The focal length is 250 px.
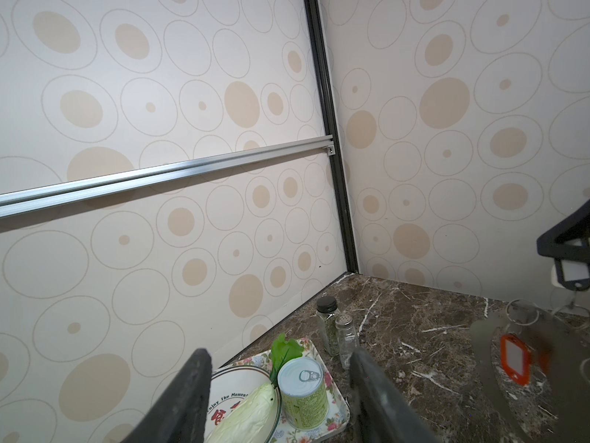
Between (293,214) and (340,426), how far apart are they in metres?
0.499

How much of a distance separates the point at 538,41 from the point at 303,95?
20.28 inches

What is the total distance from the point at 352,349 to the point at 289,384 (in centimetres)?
14.6

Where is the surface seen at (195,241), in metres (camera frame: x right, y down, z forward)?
(-0.229, 0.043, 0.552)

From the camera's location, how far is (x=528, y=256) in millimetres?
595

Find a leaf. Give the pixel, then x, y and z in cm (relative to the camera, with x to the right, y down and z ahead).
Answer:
(285, 351), at (-1.9, 21.5, 43.8)

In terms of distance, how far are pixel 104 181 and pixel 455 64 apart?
2.503 ft

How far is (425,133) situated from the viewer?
669mm

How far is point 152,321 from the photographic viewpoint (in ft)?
1.605

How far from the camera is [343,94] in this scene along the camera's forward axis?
0.799m

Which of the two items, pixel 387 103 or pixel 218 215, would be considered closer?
pixel 218 215

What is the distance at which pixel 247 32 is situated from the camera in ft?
2.080

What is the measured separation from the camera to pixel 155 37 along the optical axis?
0.482m

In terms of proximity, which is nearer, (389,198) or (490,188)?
(490,188)

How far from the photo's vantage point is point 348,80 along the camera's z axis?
0.774 m

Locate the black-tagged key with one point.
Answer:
(574, 272)

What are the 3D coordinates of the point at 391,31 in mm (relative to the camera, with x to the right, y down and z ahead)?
(247, -458, 659)

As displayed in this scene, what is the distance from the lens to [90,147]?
41.3 centimetres

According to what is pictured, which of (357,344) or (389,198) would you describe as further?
(389,198)
